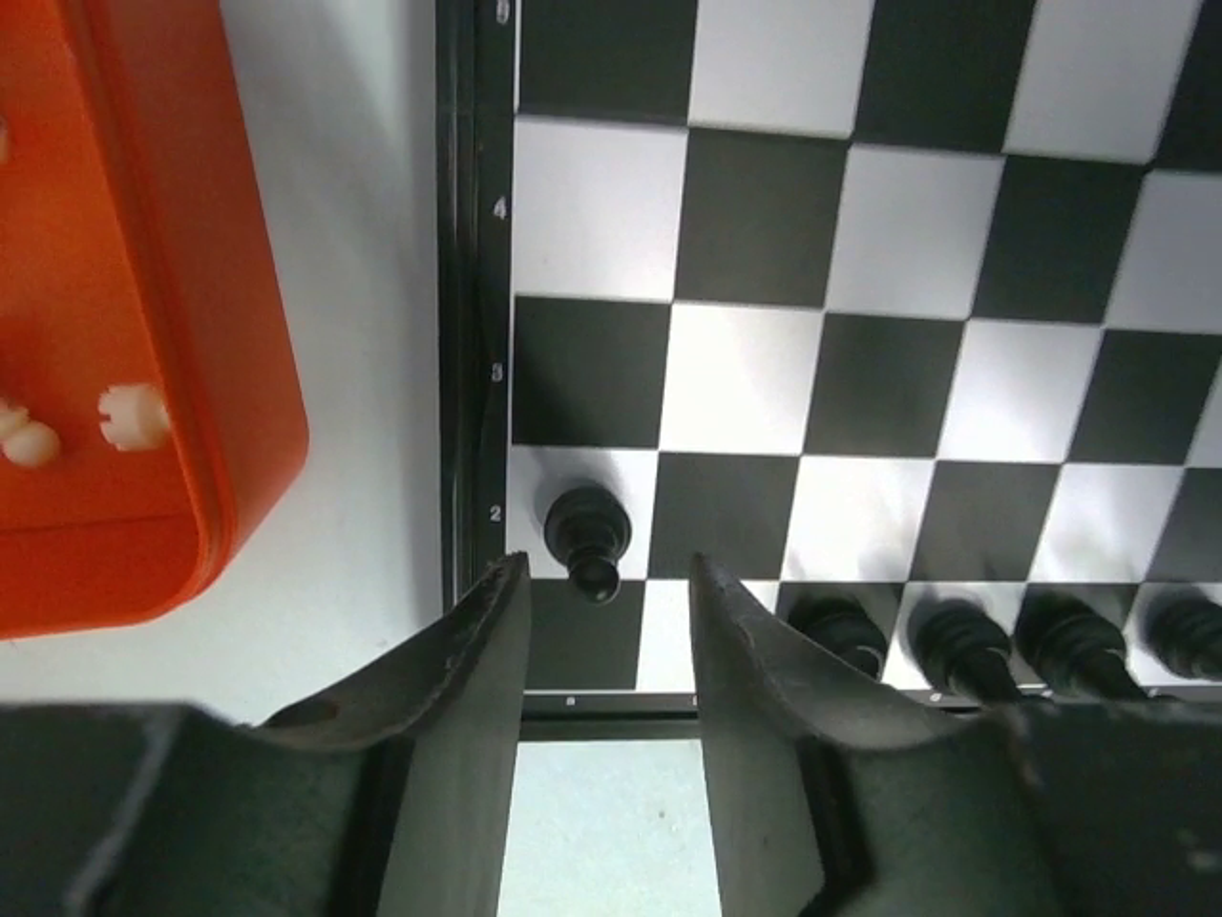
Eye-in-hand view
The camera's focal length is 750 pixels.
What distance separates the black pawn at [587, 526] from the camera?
6.8 inches
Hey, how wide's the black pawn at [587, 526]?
0.8 inches
